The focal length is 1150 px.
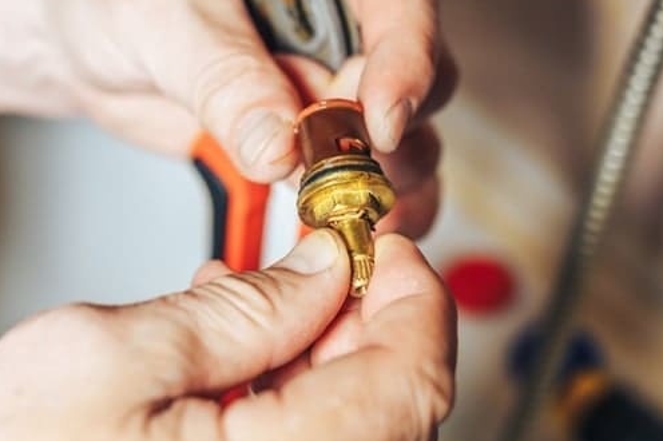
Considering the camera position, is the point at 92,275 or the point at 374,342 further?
the point at 92,275

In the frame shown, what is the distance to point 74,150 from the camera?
0.77 meters

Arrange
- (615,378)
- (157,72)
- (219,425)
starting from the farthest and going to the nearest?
(615,378) → (157,72) → (219,425)

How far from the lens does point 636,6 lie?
1.95 ft

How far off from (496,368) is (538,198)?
13 centimetres

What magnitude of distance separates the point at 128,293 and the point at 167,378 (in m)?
0.38

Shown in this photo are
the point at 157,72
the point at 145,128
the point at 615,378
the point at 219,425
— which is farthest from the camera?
the point at 615,378

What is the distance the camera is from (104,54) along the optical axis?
49 cm

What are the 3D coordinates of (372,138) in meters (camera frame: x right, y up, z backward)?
(0.01, 0.03, -0.37)

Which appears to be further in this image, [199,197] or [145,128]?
[199,197]

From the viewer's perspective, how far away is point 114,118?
0.54m

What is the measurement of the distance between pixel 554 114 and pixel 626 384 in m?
0.17

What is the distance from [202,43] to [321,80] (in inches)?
1.9

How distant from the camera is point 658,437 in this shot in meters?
0.61

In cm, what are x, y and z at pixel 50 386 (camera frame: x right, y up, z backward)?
(-7, -4, -28)

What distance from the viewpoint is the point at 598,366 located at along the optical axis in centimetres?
66

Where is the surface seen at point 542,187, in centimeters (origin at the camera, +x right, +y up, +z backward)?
(14, 2, -73)

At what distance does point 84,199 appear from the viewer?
0.75m

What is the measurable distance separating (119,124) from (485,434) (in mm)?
271

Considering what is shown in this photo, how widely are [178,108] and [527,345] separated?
0.87 ft

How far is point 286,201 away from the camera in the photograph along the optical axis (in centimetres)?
51

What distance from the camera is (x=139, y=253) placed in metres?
0.71

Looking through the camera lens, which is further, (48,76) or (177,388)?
(48,76)
